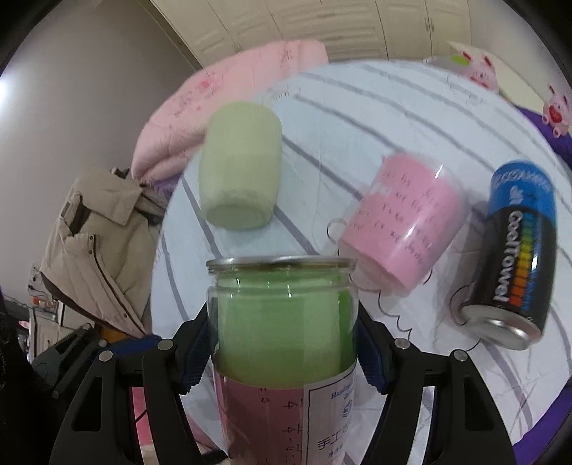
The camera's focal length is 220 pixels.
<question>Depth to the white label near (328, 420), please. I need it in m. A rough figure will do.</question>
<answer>0.07 metres</answer>
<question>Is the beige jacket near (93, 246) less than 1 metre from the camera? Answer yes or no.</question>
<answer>yes</answer>
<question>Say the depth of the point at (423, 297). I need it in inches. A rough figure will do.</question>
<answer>5 inches</answer>
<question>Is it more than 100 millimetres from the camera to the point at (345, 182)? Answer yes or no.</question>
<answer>yes</answer>
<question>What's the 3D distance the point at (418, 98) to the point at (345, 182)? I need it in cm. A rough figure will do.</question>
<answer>17 centimetres</answer>
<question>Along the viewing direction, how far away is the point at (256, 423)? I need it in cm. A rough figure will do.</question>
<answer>7 centimetres</answer>
